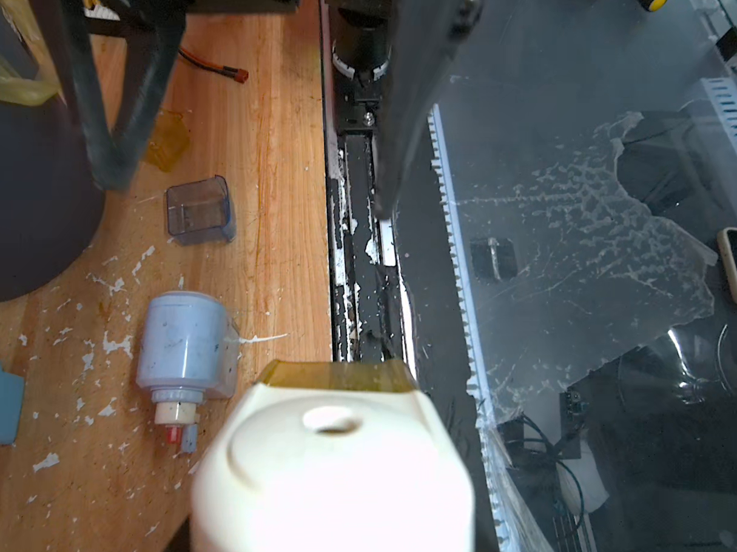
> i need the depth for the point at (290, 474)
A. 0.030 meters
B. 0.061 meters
B
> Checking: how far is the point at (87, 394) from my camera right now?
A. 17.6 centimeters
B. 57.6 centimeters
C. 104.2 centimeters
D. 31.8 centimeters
D
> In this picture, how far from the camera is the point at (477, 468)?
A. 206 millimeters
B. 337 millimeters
B
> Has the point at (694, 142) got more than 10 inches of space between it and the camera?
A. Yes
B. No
A
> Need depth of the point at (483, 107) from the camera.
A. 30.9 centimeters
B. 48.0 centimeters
B
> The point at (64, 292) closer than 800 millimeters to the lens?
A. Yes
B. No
A
